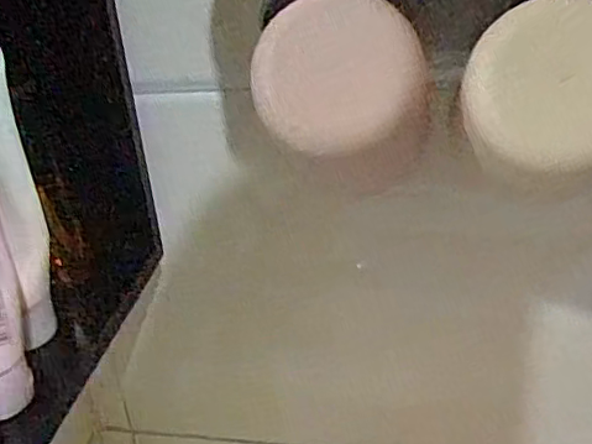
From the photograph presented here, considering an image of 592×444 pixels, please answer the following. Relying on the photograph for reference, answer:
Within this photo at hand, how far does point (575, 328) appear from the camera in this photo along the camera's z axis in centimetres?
47.3

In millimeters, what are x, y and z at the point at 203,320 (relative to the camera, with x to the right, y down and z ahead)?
(-68, 72, 521)

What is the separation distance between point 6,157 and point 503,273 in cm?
30.1

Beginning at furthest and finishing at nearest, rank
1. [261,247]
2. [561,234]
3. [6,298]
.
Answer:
[261,247]
[561,234]
[6,298]

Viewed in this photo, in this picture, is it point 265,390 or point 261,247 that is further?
point 265,390

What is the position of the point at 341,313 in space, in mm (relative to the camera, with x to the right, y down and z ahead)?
(31, 63, 494)

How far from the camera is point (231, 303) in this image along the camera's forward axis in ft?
1.677

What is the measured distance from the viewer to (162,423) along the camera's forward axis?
1.918ft

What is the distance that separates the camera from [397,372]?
0.513m

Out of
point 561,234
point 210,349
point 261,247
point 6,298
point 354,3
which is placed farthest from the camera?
point 210,349

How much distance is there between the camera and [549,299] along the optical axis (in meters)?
0.464

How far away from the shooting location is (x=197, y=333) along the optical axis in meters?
0.528

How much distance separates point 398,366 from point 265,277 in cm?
11.5

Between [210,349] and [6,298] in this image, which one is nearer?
[6,298]

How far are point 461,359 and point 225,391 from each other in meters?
0.182

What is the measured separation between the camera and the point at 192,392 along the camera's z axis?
0.564 meters

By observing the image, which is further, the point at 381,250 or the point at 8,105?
the point at 381,250

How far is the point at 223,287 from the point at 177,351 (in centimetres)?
7.6

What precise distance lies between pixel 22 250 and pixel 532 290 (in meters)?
0.307

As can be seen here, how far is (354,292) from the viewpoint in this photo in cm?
48.2

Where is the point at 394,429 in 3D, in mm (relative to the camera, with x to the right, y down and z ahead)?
(74, 156, 542)

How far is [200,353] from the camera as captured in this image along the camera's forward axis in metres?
0.539

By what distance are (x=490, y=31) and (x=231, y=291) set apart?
11.48 inches
